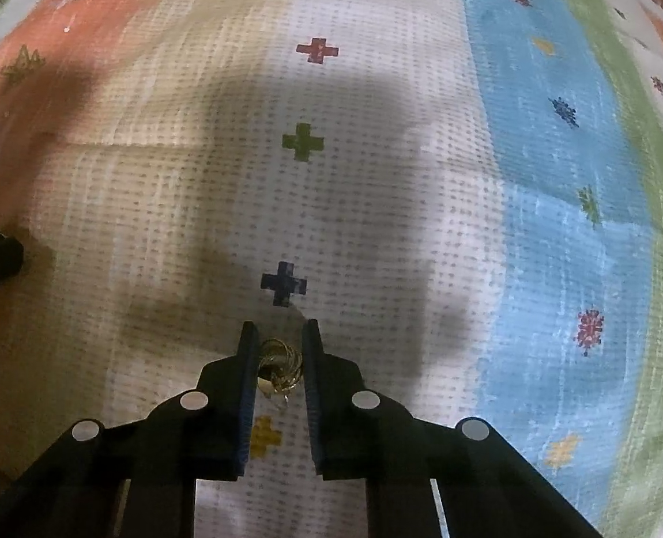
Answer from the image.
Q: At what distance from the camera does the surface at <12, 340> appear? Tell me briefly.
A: About 4.2 inches from the camera.
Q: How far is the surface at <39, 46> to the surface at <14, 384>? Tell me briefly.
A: About 8.1 inches apart.
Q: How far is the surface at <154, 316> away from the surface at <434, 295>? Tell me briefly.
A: approx 4.1 inches
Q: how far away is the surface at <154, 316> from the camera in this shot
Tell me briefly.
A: It's about 4.7 inches away.
